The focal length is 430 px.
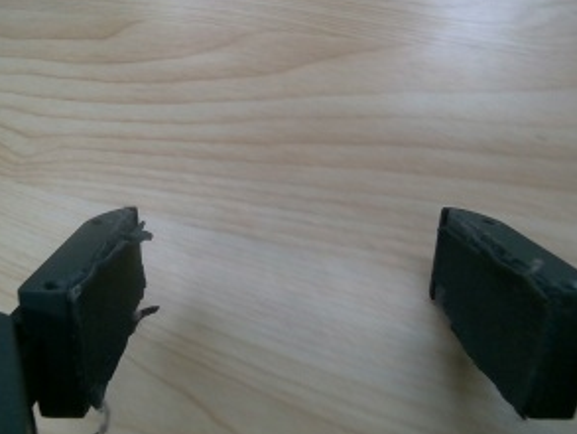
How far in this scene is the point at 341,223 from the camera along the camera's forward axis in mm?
118

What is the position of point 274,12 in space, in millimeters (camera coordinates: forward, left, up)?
(165, 6, 80)

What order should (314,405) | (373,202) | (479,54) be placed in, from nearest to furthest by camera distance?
(314,405), (373,202), (479,54)

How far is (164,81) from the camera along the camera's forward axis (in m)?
0.153

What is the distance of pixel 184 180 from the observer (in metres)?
0.131

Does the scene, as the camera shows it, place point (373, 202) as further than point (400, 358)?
Yes

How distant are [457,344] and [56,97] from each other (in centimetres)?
15.7

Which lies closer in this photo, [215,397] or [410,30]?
[215,397]

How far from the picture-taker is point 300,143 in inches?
5.23

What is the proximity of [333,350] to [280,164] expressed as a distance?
5.6 centimetres

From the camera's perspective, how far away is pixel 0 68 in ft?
0.552

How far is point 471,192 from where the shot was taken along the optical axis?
0.119 meters

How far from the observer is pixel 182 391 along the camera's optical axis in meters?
0.100

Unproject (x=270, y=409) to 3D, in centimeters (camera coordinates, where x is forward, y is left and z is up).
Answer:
(9.7, 0.4, -4.3)

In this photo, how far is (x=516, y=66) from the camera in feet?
0.457

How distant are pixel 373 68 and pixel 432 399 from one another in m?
0.102

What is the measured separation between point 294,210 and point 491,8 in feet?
0.340

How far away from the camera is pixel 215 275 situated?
0.114 metres

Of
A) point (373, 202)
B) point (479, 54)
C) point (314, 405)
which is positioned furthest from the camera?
point (479, 54)

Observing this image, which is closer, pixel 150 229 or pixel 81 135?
pixel 150 229

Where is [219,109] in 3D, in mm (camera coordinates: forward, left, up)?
(143, 24, 36)

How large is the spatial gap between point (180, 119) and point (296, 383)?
92 millimetres

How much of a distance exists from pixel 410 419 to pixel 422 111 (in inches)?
3.42
